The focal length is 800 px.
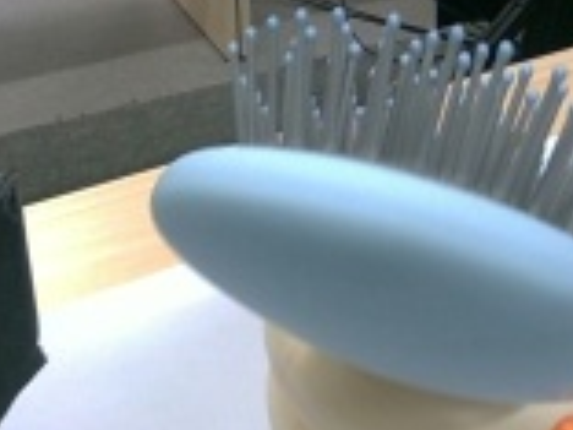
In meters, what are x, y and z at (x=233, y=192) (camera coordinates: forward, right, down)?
(0.095, -0.006, -0.003)

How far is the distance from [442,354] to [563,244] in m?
0.02

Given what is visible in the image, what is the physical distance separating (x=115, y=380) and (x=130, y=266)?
0.274ft

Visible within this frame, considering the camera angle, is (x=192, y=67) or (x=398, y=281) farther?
(x=192, y=67)

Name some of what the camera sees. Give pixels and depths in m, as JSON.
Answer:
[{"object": "blue hairbrush", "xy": [402, 251], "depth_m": 0.087}]

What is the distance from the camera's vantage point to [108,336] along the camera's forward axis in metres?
0.33

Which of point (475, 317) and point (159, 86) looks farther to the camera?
point (159, 86)

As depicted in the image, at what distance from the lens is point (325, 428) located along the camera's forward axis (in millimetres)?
195

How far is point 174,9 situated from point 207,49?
245 millimetres

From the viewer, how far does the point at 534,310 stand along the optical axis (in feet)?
0.29

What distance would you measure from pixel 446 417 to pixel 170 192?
10.4 cm

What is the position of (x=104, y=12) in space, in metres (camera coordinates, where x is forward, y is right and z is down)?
(2.085, -0.474, -0.533)

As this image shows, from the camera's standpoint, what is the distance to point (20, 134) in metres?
1.63

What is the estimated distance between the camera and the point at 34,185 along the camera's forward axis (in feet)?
4.92

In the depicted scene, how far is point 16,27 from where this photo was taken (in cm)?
203.0

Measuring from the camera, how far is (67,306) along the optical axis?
1.121 ft

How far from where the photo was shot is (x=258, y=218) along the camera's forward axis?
3.66 inches

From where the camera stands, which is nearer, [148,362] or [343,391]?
[343,391]
